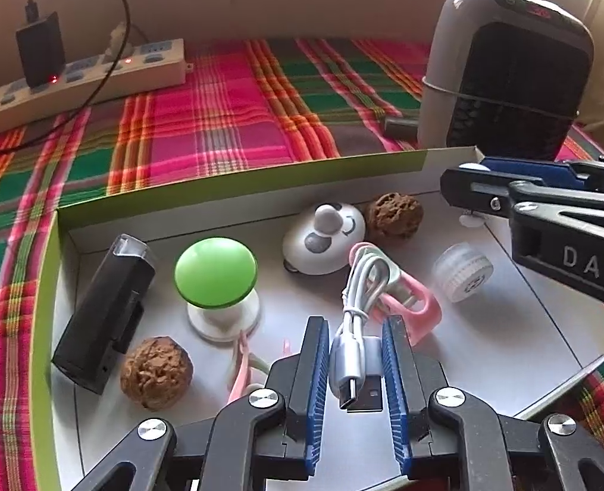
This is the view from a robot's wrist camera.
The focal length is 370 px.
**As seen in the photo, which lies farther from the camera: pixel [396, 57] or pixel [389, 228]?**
pixel [396, 57]

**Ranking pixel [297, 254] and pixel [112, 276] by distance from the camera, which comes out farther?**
Pixel [297, 254], by depth.

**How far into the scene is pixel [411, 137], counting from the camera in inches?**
I'd estimate 10.5 inches.

